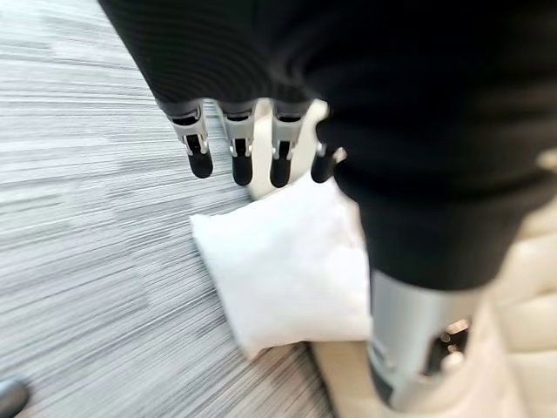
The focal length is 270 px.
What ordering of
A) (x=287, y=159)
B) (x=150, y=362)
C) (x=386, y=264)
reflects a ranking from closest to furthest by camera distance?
(x=386, y=264)
(x=287, y=159)
(x=150, y=362)

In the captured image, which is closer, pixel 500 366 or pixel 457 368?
pixel 457 368

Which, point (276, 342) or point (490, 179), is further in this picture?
point (276, 342)

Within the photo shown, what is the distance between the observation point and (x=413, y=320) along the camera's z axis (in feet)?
0.34

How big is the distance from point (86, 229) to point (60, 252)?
0.187 feet

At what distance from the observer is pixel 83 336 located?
0.48 meters

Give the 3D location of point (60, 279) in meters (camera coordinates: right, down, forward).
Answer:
(-0.389, 0.095, 0.474)

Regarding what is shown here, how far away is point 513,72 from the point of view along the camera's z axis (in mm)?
52

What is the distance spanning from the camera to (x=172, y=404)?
1.772ft

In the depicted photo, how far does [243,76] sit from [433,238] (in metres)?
0.08

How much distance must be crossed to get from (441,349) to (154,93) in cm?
15.5

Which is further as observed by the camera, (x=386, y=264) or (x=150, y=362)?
(x=150, y=362)

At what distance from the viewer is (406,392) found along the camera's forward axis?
13.8 centimetres

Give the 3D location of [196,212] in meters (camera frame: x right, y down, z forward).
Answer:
(-0.212, -0.030, 0.653)

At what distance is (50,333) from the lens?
0.45m

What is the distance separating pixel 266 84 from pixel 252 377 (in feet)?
2.30

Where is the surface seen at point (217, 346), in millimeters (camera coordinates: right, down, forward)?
(-152, 274, 616)

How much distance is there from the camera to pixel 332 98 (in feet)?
0.23

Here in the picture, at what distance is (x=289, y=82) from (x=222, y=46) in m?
0.02

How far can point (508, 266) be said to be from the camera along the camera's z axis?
894mm

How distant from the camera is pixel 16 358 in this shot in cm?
41.7

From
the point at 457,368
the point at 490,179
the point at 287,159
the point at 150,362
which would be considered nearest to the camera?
the point at 490,179

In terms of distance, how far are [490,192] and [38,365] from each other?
2.036ft
